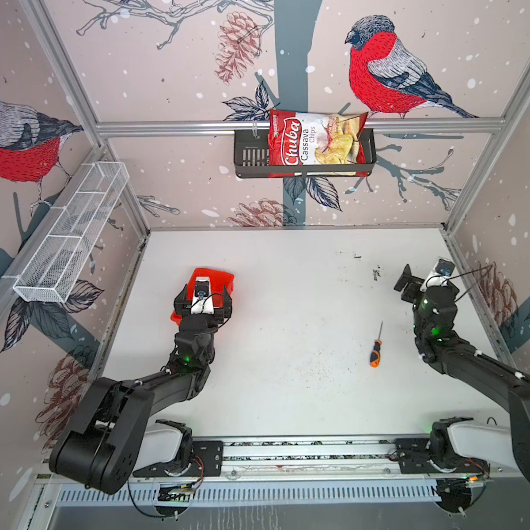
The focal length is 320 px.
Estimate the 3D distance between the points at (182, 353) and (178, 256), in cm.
54.3
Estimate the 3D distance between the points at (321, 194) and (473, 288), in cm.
62.6
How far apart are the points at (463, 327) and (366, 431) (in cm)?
43.8
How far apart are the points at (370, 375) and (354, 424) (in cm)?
13.0
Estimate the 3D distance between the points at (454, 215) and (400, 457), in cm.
86.2
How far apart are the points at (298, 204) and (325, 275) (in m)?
0.293
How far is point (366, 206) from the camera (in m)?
1.215
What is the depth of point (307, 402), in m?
0.838
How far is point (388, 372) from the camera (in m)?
0.883
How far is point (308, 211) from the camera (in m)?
1.222
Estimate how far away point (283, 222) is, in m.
1.269
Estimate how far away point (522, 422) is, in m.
0.439
